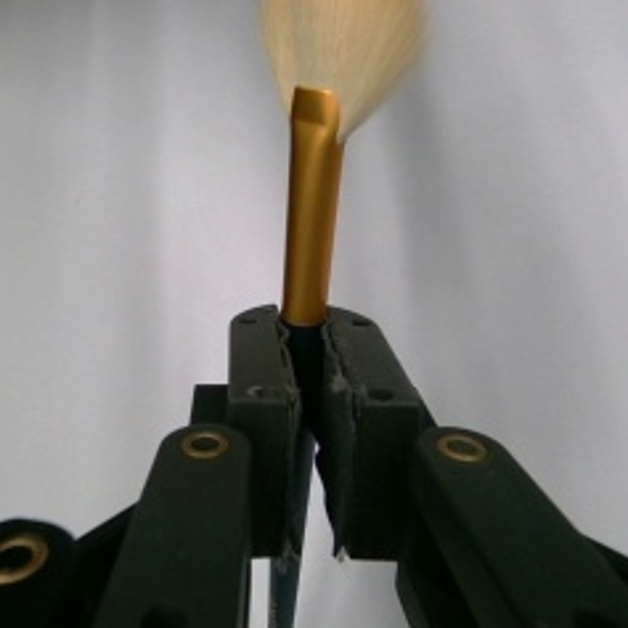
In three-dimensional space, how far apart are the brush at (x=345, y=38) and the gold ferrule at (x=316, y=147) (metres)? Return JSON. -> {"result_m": 0.016}
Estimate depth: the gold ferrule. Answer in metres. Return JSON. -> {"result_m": 0.083}
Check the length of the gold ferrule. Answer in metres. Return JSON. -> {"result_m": 0.034}
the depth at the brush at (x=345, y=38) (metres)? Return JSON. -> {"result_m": 0.083}
